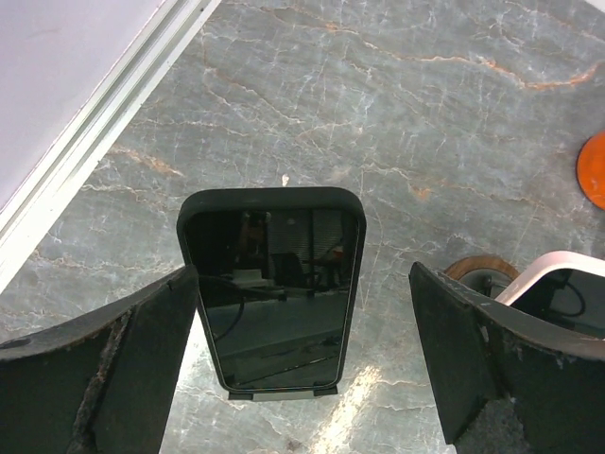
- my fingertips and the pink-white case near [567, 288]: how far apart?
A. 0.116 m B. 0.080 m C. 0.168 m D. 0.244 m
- C. 0.168 m
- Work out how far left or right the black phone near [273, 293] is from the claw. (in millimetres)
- left: 14 mm
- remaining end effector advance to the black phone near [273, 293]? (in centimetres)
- 0.5 cm
